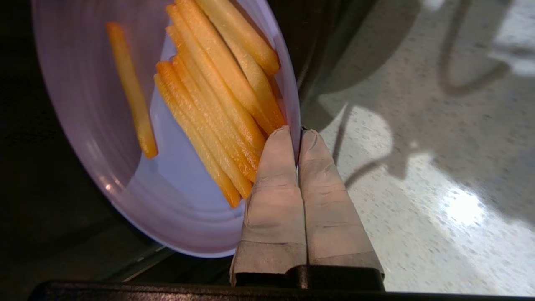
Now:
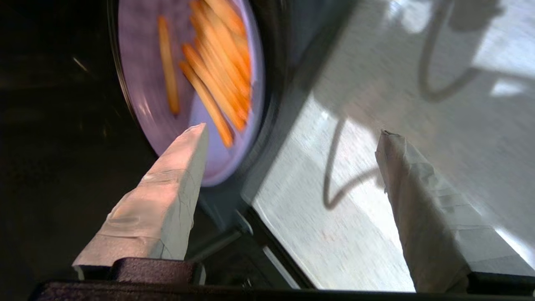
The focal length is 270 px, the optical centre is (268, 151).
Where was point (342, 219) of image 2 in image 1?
[374, 200]
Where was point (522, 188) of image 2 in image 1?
out of view
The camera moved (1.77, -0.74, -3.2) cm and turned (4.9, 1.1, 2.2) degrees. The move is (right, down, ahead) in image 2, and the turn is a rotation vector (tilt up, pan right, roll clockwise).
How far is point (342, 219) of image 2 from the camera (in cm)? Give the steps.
Same point in image 1: (374, 200)
Lens distortion: small
Without the rotation = (374, 200) rotated by (-4.9, -1.1, -2.2) degrees = (372, 220)
Parallax in x = 372 - 342 = 30 px
Pixels from centre = 372 - 268 = 104 px
Depth = (focal length × move right - pixels from centre × move ahead) / parallax = (270 × 1.77 - 104 × (-3.2)) / 30 = (477.9 - (-332.8)) / 30 = 810.7 / 30 = 27.0 cm
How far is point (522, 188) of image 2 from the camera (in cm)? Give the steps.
Same point in image 1: out of view, so can't triangulate
Depth ≈ 17.0 cm
